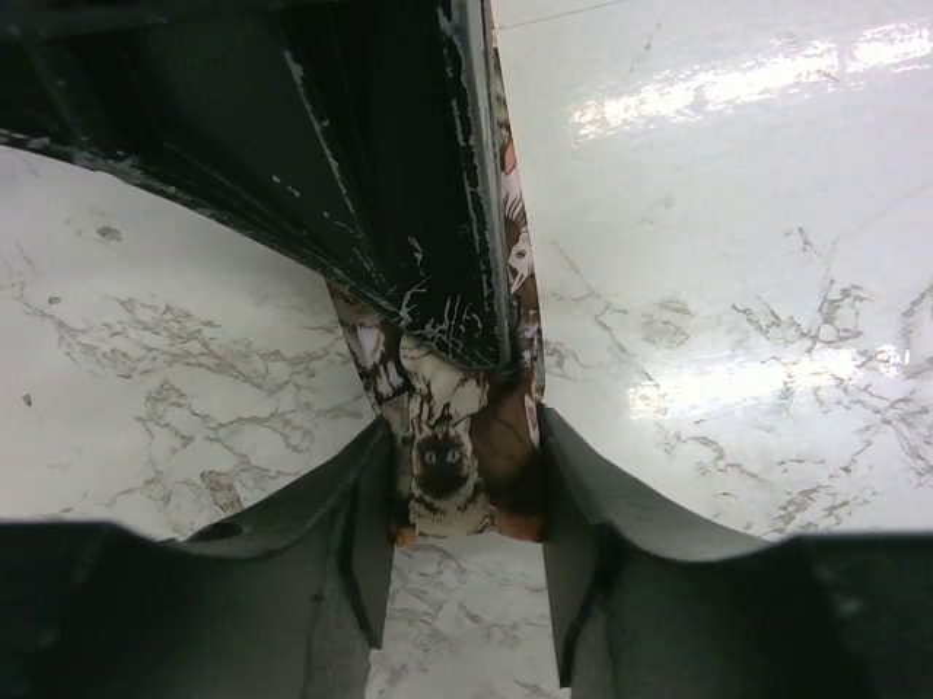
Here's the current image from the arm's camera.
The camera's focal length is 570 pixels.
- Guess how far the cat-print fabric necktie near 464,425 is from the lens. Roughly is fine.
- About 124 mm
